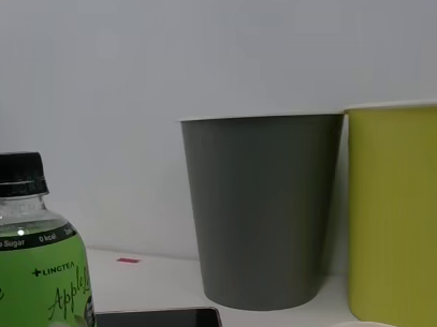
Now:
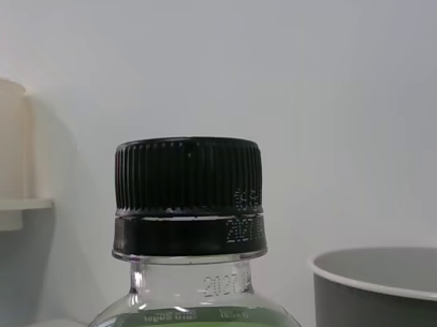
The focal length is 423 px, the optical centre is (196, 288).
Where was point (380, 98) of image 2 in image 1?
[219, 8]
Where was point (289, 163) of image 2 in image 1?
[160, 63]
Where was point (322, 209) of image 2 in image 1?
[187, 98]
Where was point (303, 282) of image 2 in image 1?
[178, 159]
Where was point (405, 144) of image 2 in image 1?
[238, 42]
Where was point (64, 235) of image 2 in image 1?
out of view
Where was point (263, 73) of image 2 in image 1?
out of view
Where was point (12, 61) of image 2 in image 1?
out of view
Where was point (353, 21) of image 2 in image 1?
out of view
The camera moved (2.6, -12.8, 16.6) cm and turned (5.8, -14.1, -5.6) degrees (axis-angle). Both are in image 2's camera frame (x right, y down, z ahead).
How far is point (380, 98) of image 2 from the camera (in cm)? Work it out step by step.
In image 1: (219, 8)
Lens distortion: too large to triangulate
Depth by eye: about 42.2 cm
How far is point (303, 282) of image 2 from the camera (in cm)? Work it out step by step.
In image 1: (178, 159)
Lens distortion: small
With the camera's turn undone = (178, 159) rotated by (-5.8, 14.1, 5.6) degrees = (293, 206)
Disparity in y = 206 - 282 = -76 px
Pixels from centre = 206 - 288 = -82 px
Depth = (focal length * move down - pixels from centre * move ahead) / disparity = (423 * (-12.8) - (-82) * 16.6) / (-76) = (-5414.4 - (-1361.2)) / (-76) = -4053.2 / (-76) = 53.3 cm
